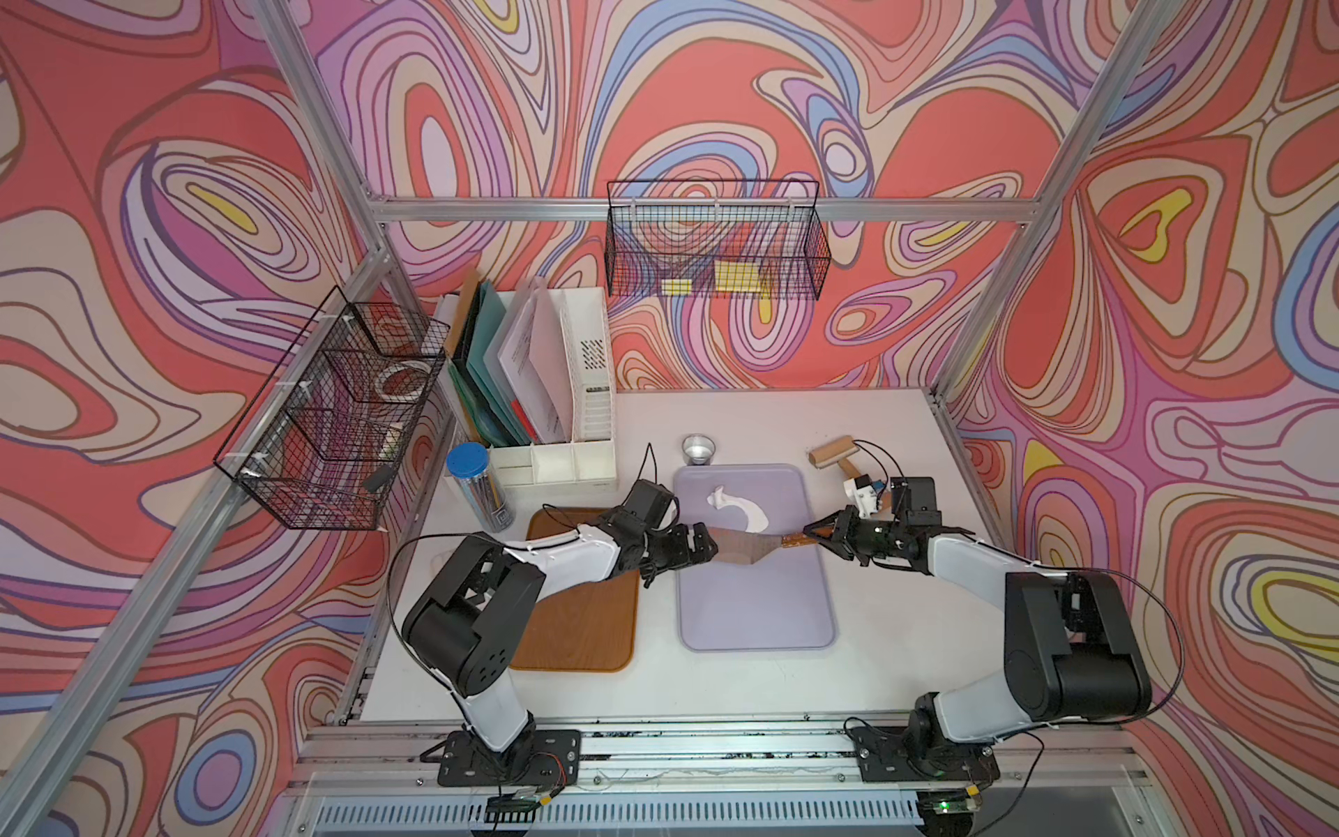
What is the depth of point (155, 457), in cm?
55.3
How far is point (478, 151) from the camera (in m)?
0.854
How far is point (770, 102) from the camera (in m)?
0.814
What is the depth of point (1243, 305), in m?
0.596
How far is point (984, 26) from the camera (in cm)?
73.4
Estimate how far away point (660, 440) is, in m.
1.121
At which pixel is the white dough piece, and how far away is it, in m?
(753, 521), 0.992 m
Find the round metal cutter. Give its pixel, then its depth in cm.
(697, 448), 111.2 cm
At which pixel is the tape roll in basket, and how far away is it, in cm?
(381, 381), 87.8 cm
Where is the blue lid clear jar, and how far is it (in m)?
(483, 491), 0.893 m
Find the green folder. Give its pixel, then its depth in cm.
(501, 427), 97.4 cm
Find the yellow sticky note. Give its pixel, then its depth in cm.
(729, 275), 91.7 cm
